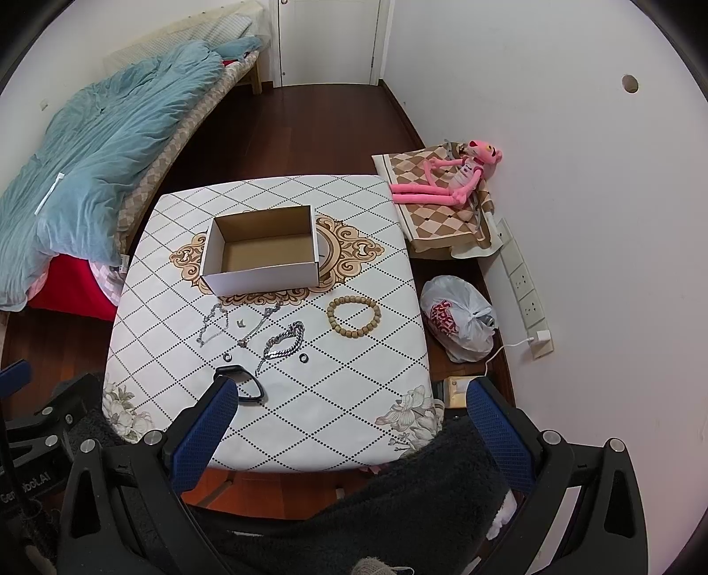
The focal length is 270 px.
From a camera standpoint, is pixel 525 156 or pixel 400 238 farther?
pixel 525 156

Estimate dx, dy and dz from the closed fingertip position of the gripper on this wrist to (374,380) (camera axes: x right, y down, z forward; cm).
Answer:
(3.2, 7.9, 25.6)

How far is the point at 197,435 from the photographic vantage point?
7.1 cm

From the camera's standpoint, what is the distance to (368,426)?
0.354 metres

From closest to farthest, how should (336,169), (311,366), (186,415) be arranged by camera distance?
(186,415) → (311,366) → (336,169)

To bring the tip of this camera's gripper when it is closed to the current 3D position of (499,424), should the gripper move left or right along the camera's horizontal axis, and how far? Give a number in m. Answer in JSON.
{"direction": "right", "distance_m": 0.050}

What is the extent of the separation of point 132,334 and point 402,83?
2.039 meters

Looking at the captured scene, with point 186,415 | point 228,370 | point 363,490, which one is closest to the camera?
point 186,415

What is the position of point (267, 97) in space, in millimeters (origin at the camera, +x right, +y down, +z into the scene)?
(-704, -1688, 1721)

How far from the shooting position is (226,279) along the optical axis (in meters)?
0.384

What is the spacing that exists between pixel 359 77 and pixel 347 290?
7.966 ft

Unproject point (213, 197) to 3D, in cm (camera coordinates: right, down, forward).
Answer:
(-31.5, -23.4, 53.2)

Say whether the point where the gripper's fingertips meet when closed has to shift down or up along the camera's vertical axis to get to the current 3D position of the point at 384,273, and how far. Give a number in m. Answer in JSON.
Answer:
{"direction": "up", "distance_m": 0.084}

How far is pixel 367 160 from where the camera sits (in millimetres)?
1329

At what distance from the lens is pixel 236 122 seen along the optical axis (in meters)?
1.493

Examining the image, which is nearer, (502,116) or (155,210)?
(155,210)

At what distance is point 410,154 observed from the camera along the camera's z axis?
964 millimetres

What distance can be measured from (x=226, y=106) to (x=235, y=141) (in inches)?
29.15

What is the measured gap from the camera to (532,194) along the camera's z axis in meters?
0.601

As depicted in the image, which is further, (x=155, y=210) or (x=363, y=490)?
(x=155, y=210)

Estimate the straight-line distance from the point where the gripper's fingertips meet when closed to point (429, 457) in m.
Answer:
0.250

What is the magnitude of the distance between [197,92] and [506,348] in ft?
5.027

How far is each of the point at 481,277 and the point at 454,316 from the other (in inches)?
12.20

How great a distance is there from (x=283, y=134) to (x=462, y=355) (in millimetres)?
1547

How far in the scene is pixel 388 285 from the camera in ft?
1.499

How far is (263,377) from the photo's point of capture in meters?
0.374

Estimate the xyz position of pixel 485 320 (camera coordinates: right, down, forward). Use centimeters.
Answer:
(40.0, 5.8, 75.0)
